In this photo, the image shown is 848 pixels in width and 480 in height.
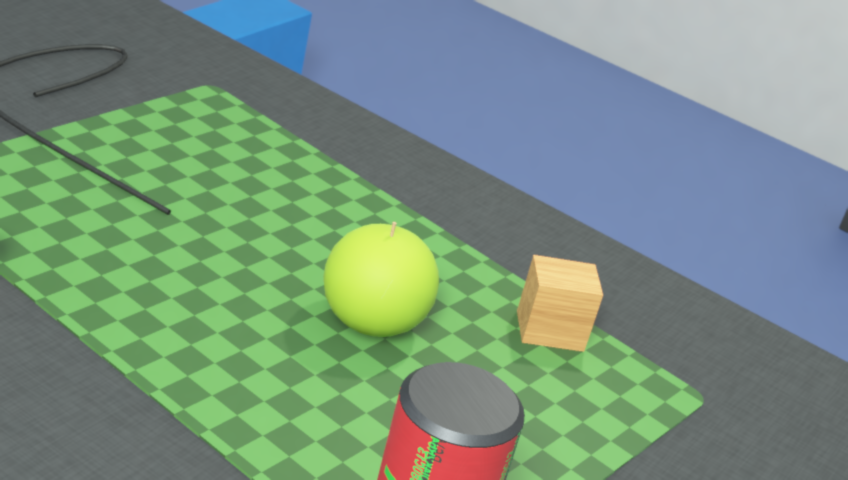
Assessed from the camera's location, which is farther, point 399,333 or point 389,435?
point 399,333

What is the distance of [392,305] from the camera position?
913 millimetres

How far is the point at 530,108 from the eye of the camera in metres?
3.163

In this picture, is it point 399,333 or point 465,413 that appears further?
point 399,333

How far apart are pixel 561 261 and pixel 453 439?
0.323 m

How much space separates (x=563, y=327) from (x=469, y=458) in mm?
297

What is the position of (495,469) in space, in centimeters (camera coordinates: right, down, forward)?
(3.6, 11.6, 70.8)

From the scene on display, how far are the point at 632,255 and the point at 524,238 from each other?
90mm

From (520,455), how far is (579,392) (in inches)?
3.47

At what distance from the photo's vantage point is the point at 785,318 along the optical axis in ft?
8.613

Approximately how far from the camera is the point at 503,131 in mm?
3037

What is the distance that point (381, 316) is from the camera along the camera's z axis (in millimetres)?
916

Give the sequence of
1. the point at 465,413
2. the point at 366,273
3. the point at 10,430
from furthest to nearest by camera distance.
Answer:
the point at 366,273
the point at 10,430
the point at 465,413

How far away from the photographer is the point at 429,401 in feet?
2.321

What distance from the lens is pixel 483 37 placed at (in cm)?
344.8

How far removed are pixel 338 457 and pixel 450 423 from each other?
16.5cm

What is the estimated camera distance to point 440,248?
3.498 feet

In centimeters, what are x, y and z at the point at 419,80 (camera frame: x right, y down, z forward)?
(-1.0, -36.1, 316.5)

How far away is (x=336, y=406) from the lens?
2.894 feet

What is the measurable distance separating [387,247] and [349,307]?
0.047m

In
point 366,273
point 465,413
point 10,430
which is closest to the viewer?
point 465,413

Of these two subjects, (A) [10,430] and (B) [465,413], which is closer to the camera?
(B) [465,413]

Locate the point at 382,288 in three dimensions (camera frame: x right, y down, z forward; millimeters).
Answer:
(-27, 32, 909)
